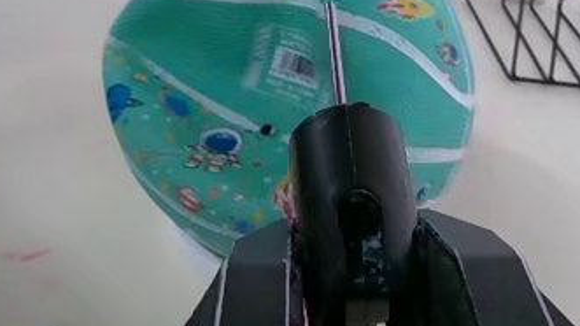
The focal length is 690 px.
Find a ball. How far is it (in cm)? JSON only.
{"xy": [253, 113], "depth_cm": 30.0}
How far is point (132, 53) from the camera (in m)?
0.320
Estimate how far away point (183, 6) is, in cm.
32.2
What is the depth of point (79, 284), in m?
0.332
